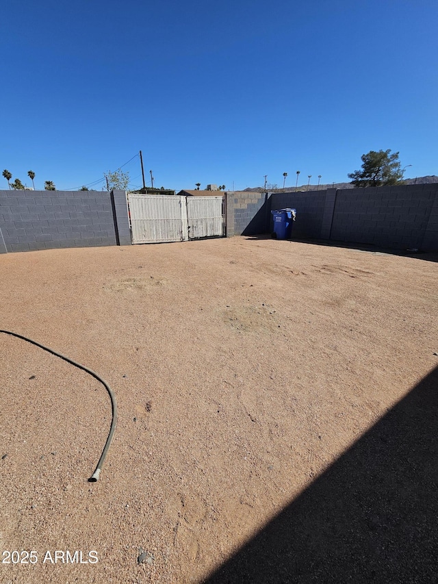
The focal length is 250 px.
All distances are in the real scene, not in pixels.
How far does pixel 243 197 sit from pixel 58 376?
12309mm

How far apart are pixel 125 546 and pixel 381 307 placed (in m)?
4.47

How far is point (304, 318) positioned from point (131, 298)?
2927 millimetres

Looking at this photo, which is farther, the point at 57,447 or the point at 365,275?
the point at 365,275

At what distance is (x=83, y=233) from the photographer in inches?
375

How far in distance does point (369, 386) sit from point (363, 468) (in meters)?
0.93

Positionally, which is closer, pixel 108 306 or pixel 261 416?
pixel 261 416

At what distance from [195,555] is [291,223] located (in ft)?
40.2

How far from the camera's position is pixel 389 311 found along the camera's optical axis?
13.3 ft

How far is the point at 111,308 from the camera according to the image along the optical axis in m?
4.11

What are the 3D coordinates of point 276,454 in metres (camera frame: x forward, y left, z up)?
(1.79, -0.41, -1.15)

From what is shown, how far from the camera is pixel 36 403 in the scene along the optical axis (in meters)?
2.19

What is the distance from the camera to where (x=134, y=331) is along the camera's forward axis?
341 centimetres

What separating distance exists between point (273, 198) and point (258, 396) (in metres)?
13.6

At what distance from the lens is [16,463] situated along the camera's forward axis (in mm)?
1696

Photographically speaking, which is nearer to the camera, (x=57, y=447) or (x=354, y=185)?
(x=57, y=447)

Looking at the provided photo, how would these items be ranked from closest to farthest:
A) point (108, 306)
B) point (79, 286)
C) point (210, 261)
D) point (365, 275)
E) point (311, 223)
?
1. point (108, 306)
2. point (79, 286)
3. point (365, 275)
4. point (210, 261)
5. point (311, 223)

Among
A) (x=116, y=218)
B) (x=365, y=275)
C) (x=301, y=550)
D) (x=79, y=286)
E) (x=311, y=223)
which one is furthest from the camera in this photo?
(x=311, y=223)

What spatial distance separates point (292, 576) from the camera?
1.20 metres

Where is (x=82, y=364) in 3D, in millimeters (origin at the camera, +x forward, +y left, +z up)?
(2691, 1444, -767)

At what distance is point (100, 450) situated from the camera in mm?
1789

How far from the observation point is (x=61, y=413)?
2.10m

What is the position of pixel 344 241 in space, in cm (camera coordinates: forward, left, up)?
(1139, -562, 227)
